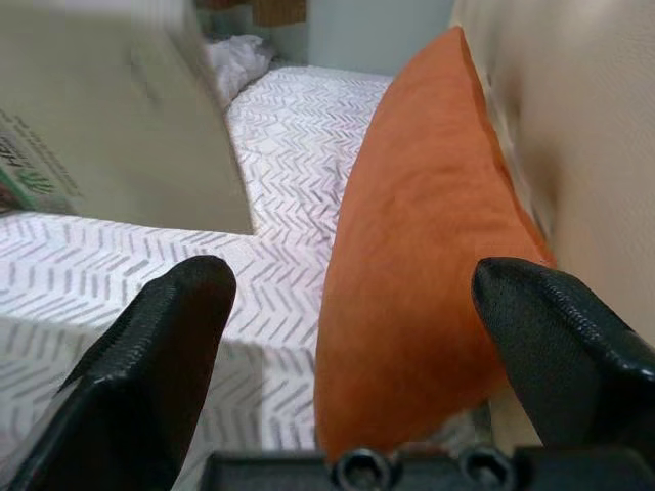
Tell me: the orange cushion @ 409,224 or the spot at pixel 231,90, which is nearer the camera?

orange cushion @ 409,224

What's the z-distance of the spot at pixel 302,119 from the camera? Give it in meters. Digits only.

0.813

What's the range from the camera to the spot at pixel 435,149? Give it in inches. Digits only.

13.1

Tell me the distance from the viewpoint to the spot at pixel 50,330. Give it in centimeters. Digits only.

40.2

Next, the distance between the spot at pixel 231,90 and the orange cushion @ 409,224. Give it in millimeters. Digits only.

686

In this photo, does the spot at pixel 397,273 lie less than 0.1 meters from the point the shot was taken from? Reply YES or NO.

NO

